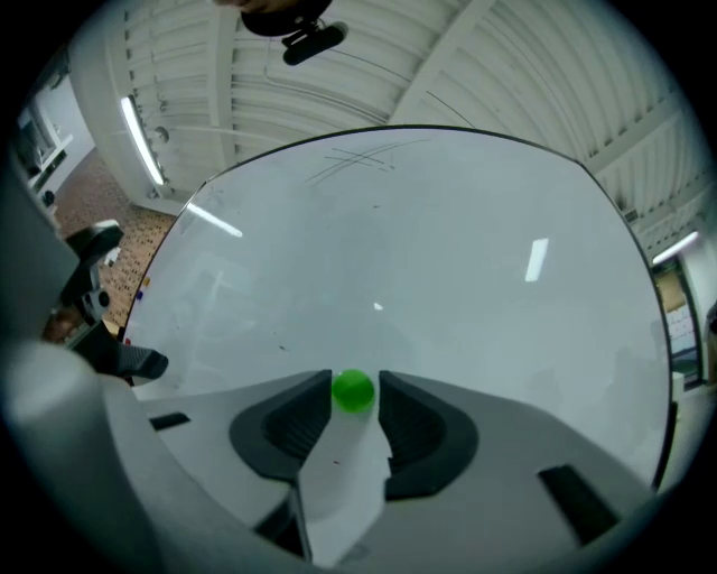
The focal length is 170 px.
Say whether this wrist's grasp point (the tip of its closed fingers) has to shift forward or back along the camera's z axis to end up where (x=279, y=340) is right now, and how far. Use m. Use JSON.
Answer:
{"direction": "forward", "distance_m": 0.028}

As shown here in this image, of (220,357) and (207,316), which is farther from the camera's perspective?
(207,316)

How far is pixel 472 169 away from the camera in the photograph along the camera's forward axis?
186 mm

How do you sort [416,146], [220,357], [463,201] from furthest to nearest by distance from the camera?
[416,146]
[463,201]
[220,357]

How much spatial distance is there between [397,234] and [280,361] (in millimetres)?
154

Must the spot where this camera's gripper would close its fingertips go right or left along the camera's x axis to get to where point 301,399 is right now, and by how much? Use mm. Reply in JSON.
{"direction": "left", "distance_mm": 19}

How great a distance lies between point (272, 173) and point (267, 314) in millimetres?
302

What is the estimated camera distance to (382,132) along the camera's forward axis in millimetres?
280

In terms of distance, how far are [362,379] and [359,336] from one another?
3.2cm

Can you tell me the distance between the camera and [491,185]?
168mm

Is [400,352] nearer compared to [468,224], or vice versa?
[400,352]

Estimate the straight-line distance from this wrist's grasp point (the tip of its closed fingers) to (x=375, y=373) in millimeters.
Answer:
22

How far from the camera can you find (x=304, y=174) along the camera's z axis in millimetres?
249

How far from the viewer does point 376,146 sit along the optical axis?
9.90 inches

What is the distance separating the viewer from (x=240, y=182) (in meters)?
0.318

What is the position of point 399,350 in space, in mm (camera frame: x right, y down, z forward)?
(29, 46, 115)

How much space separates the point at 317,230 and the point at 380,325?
123mm

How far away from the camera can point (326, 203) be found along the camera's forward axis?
0.199 meters

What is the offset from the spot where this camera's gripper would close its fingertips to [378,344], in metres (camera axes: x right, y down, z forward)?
(0.021, -0.010, 0.013)

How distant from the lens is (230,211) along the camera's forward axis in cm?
25.9

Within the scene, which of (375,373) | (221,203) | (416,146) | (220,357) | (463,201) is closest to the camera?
(375,373)

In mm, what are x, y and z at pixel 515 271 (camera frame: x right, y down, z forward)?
(141, -12, 119)

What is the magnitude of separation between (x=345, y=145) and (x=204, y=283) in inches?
13.46

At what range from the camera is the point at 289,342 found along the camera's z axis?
13.2 centimetres

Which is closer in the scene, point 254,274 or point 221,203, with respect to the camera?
point 254,274

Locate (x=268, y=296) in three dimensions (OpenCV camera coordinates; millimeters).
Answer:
(-89, 11, 156)

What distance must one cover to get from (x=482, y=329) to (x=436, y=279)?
0.172ft
